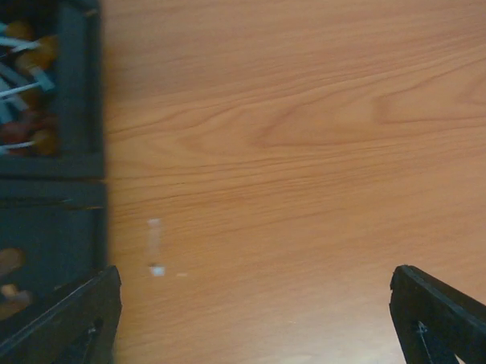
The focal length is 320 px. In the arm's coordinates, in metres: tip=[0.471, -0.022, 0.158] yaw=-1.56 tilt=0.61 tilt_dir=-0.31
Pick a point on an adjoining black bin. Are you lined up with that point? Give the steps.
Adjoining black bin: at (58, 6)
Spot straight below the gripper: (216, 247)
Offset right in the image ≈ -0.098 m
Offset up in the image ≈ 0.144 m
Image right, in the arm's axes = (cos(yaw), sin(yaw)) = (cos(-1.56), sin(-1.56)) = (0.011, -1.000)
Image up, in the arm's axes = (-sin(yaw), cos(yaw)) = (1.000, 0.011)
Move = offset right × image right + offset up × image up = -0.098 × (0.011, -1.000) + 0.144 × (1.000, 0.011) = (0.143, 0.100) m
Target = tip + move = (0.471, -0.022) + (0.143, 0.100) = (0.614, 0.078) m
Distance to move = √(0.143² + 0.100²) = 0.174 m
Lined up (within 0.02 m)? 0.174 ≥ 0.02, so no
